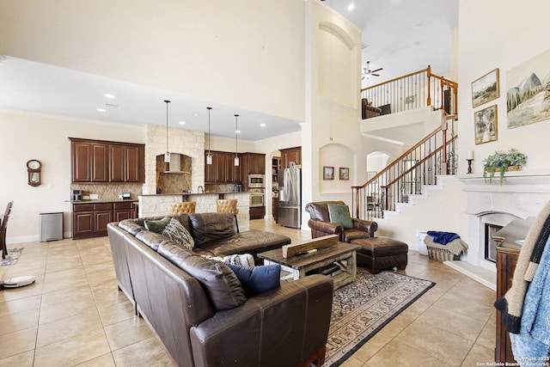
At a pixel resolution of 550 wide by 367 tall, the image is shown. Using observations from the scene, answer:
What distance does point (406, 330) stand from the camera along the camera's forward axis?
2.22 metres

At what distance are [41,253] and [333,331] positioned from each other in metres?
5.63

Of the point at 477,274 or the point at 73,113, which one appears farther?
the point at 73,113

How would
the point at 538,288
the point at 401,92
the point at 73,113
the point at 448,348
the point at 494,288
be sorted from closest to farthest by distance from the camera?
the point at 538,288
the point at 448,348
the point at 494,288
the point at 73,113
the point at 401,92

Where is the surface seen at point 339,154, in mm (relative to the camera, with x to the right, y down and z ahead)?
(1933, -882, 7445)

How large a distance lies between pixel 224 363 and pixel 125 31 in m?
4.94

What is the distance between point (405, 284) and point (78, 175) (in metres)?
7.43

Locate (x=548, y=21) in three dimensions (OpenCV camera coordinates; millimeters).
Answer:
(3197, -1897, 2881)

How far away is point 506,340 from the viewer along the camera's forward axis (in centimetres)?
152

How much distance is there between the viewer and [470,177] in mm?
3840

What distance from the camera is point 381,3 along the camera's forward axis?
673cm

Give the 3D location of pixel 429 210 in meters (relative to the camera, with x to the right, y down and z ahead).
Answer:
(3.00, 0.52, 4.80)

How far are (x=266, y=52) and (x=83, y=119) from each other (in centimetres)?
506

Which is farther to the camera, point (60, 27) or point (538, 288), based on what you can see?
point (60, 27)

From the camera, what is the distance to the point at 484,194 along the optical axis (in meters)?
3.77

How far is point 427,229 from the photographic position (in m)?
4.80

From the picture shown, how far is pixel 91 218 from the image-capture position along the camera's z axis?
615 centimetres

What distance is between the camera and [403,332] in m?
2.20

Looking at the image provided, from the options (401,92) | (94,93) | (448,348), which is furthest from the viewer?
(401,92)

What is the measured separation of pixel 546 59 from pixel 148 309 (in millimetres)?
4930

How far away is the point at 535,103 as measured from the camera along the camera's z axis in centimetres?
298

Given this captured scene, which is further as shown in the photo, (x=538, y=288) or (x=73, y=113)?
(x=73, y=113)

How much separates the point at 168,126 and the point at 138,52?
339cm
